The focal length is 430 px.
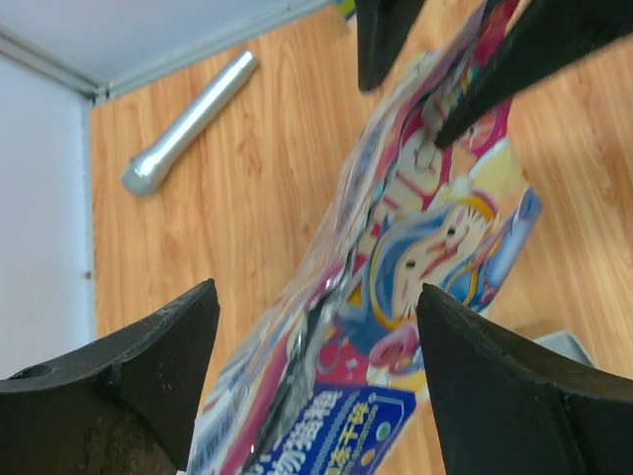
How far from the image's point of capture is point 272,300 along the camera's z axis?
0.49m

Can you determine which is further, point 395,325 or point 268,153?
point 268,153

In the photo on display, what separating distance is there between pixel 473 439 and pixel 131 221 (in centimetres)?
58.2

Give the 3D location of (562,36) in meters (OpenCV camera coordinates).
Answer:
(0.055, -0.045, 0.095)

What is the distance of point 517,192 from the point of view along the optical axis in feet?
0.78

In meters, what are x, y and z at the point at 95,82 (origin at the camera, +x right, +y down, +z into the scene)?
(-0.355, -0.249, 0.688)

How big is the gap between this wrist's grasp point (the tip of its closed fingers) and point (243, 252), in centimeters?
37.4

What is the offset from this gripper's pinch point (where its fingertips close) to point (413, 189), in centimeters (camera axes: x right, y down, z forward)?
(4.0, -3.9, 2.9)

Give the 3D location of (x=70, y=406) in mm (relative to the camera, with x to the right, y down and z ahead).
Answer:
(-35, 24, 60)

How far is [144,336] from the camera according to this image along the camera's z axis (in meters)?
0.09

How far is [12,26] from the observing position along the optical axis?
563 millimetres

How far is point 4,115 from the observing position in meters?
0.57

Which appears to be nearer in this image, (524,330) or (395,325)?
(395,325)

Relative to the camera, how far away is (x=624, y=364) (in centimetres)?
34.8

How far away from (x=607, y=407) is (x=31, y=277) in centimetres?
65.1

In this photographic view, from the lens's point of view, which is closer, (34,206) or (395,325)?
(395,325)

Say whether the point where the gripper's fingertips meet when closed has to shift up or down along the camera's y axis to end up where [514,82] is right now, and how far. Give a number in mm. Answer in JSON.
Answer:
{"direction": "up", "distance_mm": 61}

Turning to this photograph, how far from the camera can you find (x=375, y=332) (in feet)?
0.71

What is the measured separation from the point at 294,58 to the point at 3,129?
1.305 ft

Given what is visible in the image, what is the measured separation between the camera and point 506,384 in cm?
7.8

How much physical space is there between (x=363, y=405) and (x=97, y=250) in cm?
50.5

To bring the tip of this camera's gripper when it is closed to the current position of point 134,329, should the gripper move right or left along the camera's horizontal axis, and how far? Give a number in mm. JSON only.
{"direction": "left", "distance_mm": 43}

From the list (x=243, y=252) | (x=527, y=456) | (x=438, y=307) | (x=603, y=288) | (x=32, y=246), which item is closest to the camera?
(x=527, y=456)

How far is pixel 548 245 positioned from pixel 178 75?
51.1cm

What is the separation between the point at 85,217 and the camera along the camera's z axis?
2.102 feet

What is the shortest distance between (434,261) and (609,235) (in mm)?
245

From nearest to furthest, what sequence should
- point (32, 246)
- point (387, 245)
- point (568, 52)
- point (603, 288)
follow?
point (568, 52) < point (387, 245) < point (603, 288) < point (32, 246)
